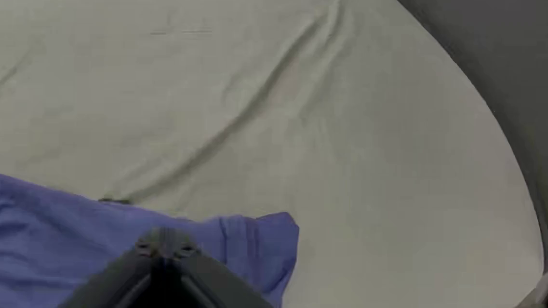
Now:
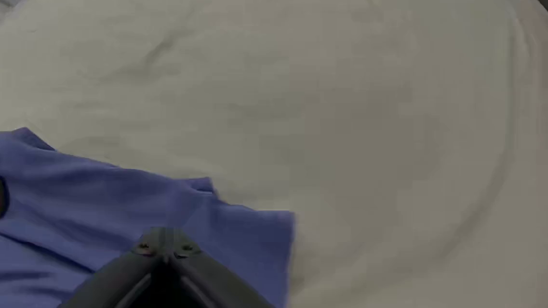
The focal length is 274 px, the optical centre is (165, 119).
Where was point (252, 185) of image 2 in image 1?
[42, 155]
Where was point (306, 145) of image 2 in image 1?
[78, 129]
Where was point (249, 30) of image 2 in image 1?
[67, 56]
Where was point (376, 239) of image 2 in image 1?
[111, 180]
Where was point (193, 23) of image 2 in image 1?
[34, 54]
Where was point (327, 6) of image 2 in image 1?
[132, 29]
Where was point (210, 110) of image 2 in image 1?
[28, 114]
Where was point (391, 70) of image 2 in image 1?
[159, 71]
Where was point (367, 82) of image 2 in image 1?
[134, 83]
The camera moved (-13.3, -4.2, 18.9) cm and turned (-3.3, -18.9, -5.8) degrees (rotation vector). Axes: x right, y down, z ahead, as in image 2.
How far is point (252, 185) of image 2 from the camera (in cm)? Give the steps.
Match in image 1: (42, 155)
Lens distortion: too large to triangulate
Estimated depth: about 23.8 cm
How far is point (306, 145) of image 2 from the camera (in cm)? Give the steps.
Match in image 1: (78, 129)
Lens distortion: too large to triangulate
Estimated depth: about 24.7 cm
